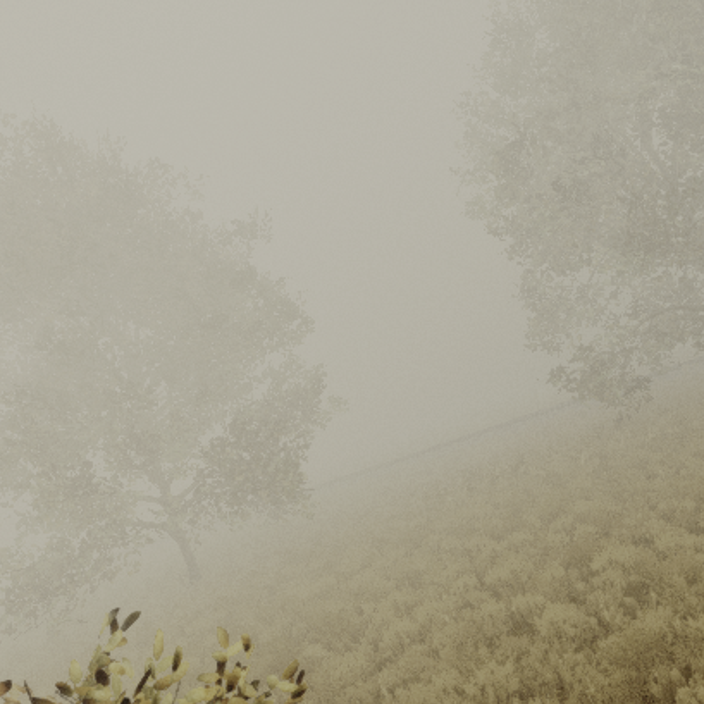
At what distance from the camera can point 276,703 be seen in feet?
27.8

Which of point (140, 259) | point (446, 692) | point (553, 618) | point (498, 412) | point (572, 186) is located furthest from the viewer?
point (498, 412)

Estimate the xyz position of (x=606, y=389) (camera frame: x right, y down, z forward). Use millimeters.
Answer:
(10216, 1562, 21212)

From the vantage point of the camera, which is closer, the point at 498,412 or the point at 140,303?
the point at 140,303

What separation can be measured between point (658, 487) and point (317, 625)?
7.95 metres

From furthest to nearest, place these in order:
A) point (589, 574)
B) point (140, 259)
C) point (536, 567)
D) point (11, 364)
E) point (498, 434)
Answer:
1. point (498, 434)
2. point (11, 364)
3. point (140, 259)
4. point (536, 567)
5. point (589, 574)

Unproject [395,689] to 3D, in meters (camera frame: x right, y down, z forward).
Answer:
(0.63, 4.78, 7.53)

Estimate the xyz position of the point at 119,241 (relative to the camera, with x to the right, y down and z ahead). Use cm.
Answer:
(-849, -399, 2131)

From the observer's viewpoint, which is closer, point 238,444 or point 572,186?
point 572,186

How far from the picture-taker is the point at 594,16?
57.7 ft

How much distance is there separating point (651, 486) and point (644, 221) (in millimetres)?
9176

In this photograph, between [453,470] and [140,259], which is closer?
[140,259]

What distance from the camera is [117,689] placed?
288 cm

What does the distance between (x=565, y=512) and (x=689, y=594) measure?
546 cm

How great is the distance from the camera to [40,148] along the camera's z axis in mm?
18504

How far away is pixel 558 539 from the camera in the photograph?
10.2 meters

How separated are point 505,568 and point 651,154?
58.6 feet

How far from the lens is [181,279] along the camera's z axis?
71.8ft

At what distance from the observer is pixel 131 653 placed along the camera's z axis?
13.6 meters

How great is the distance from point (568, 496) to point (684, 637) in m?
8.26

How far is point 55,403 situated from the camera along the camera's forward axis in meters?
20.3

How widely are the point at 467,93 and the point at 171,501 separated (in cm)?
1930

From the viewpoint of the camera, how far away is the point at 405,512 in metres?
18.7
